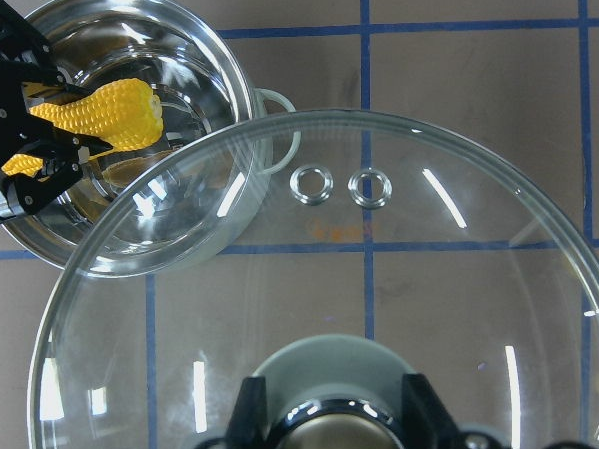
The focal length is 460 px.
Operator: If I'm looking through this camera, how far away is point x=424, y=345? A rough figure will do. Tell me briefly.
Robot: Looks like 504 millimetres.
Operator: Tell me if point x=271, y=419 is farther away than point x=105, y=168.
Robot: Nope.
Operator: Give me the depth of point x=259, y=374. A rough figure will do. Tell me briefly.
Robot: Maybe 155 millimetres.
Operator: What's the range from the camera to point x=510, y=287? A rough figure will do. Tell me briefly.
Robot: 482 millimetres, roughly.
